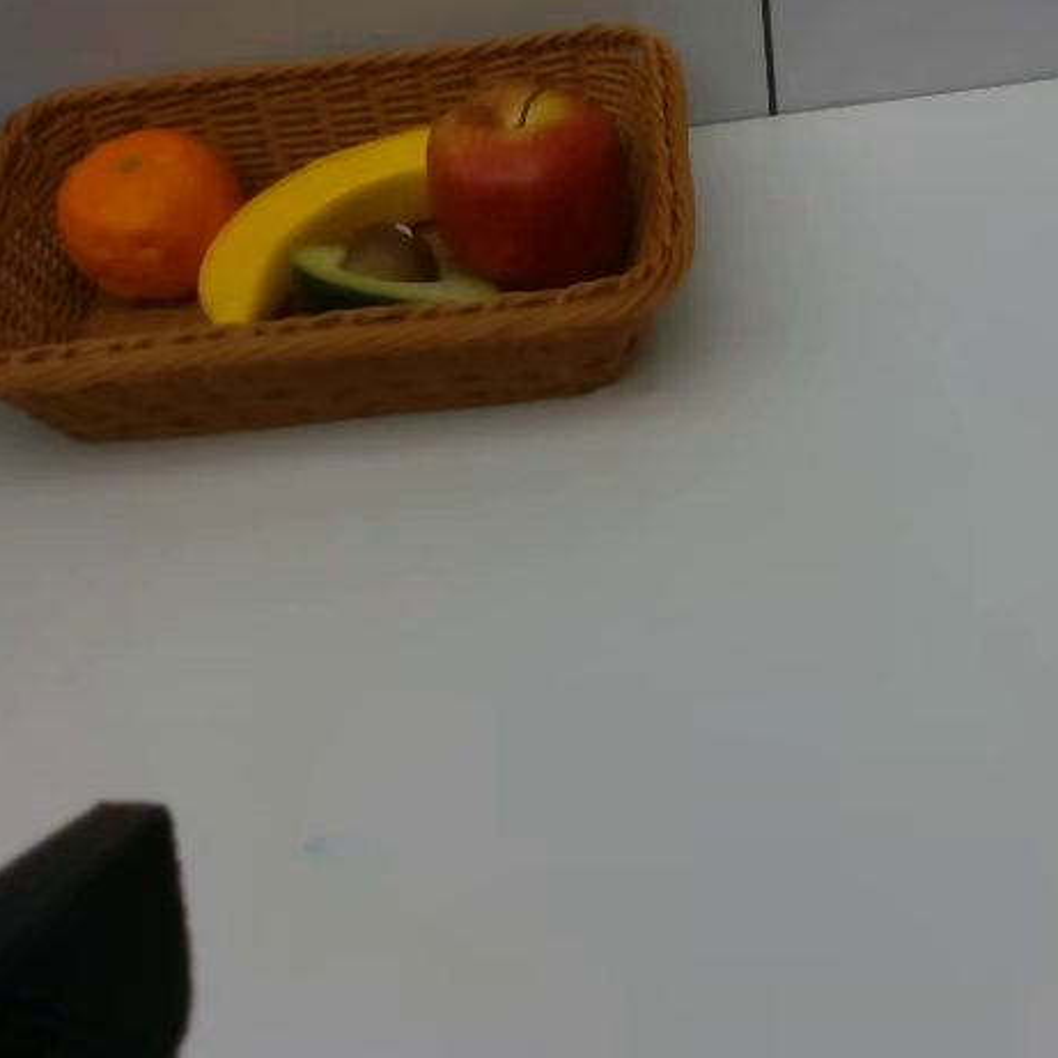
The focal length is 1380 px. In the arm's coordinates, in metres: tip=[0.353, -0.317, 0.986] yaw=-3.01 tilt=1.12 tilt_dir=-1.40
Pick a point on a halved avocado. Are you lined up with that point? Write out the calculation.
Halved avocado: at (386, 267)
Where the gripper would land if lowered straight down: below the image
Gap right in the image ≈ -0.134 m
Gap up in the image ≈ 0.358 m
Image right, in the arm's axes = (cos(yaw), sin(yaw)) = (cos(-3.01), sin(-3.01)) = (-0.991, -0.131)
Image up, in the arm's axes = (-sin(yaw), cos(yaw)) = (0.131, -0.991)
Move = gap right × image right + gap up × image up = -0.134 × (-0.991, -0.131) + 0.358 × (0.131, -0.991) = (0.180, -0.337) m
New position = tip + move = (0.353, -0.317) + (0.180, -0.337) = (0.533, -0.654) m
Length of the move = √(0.180² + (-0.337)²) = 0.382 m
Lined up (within 0.02 m)? 0.382 ≥ 0.02, so no
